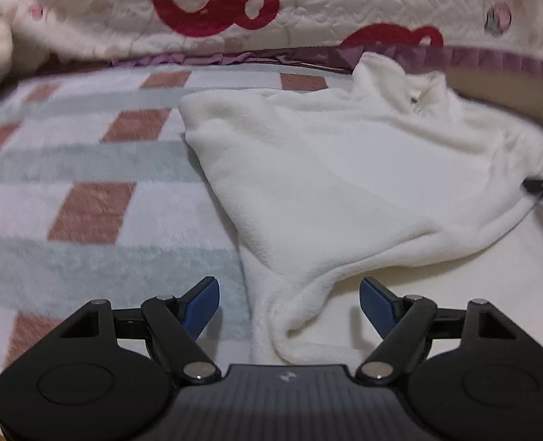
How far is the point at [456, 295] from me, looking through this camera? A rough figure will do.
0.17 m
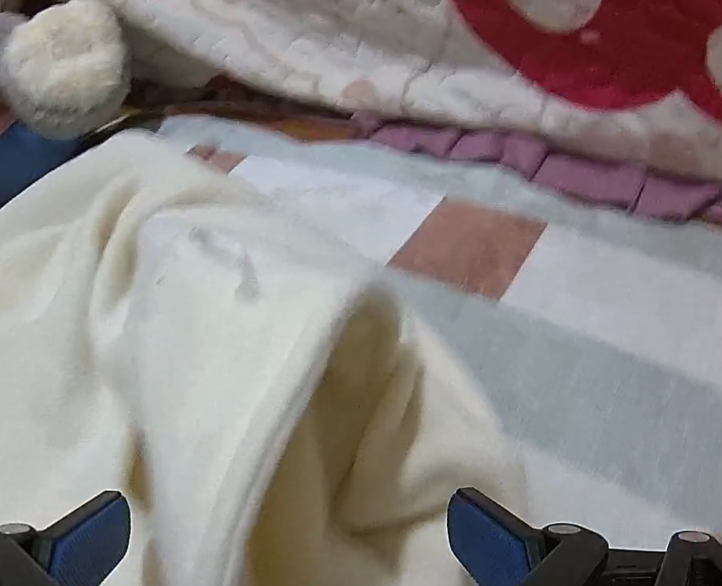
How far is the point at [511, 12] from me, looking through this camera? A rough figure will do.
0.32 m
